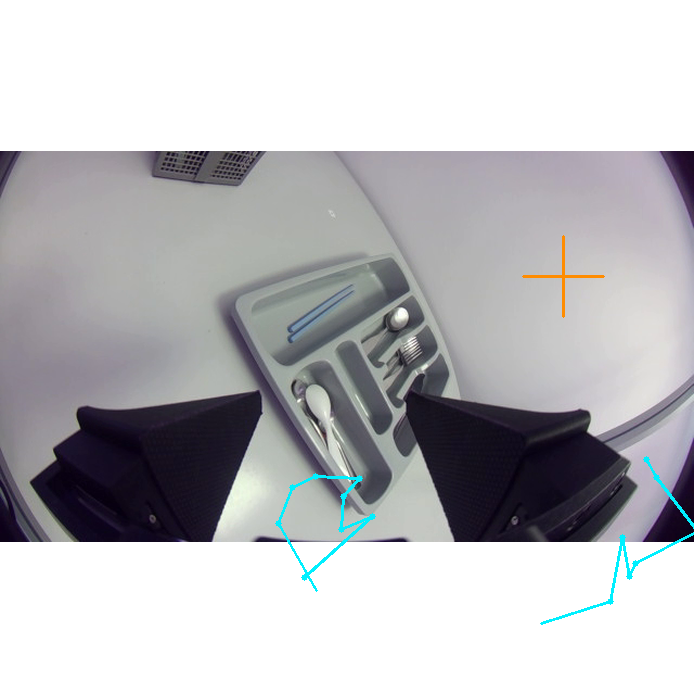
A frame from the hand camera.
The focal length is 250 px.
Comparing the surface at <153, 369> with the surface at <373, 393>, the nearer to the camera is the surface at <153, 369>.
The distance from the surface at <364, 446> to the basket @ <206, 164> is 408 mm.
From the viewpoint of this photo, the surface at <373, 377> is 304 mm away.
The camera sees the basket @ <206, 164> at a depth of 222 mm.
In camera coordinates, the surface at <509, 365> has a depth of 612 mm.
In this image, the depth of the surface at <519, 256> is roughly 502 mm.
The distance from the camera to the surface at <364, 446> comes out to 282 mm.
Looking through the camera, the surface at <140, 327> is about 167 mm away.
